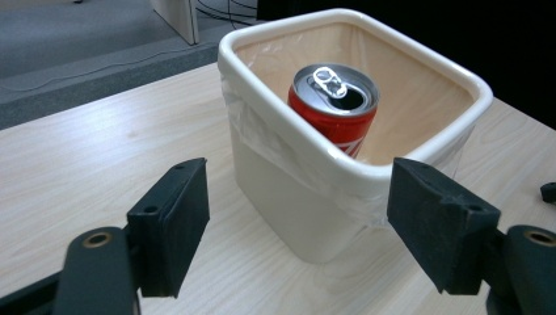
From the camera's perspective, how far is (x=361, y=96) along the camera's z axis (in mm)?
175

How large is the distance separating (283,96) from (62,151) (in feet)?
0.825

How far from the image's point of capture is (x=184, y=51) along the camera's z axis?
158.4 cm

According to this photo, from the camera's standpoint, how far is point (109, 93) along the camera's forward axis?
1.311m

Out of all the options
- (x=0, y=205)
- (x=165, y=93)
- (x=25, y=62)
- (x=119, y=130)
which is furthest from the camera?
(x=25, y=62)

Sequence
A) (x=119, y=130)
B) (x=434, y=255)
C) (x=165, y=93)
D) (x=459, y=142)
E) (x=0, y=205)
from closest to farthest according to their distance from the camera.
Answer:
(x=434, y=255) < (x=459, y=142) < (x=0, y=205) < (x=119, y=130) < (x=165, y=93)

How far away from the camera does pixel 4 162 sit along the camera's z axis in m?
0.296

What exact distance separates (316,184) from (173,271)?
0.374 ft

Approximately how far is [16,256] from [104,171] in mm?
100

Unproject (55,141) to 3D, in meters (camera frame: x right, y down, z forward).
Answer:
(-0.252, -0.019, 0.319)

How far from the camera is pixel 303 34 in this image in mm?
253

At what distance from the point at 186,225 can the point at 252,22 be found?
199.8 centimetres

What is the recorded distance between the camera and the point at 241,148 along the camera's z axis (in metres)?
0.251

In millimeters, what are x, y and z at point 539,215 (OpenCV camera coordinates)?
(300, 67, 324)

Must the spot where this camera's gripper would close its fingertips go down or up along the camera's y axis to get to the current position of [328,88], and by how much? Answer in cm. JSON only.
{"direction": "up", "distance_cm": 5.0}

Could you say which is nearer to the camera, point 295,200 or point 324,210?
point 324,210

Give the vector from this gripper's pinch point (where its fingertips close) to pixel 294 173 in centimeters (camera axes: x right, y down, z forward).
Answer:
(0.1, 0.3, 7.0)

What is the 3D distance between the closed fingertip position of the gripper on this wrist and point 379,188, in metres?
0.055

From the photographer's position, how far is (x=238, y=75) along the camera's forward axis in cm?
18.3

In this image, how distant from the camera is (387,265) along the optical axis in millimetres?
268

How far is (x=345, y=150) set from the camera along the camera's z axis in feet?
0.581

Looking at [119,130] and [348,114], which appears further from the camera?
[119,130]

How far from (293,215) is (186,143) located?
0.567ft

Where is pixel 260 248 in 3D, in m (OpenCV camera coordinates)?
(-0.017, 0.085, 0.266)

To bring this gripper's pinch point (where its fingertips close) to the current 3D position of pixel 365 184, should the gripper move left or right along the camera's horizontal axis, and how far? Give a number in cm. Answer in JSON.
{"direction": "right", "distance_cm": 3.5}

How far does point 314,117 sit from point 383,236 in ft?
0.588

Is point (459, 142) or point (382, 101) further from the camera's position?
point (382, 101)
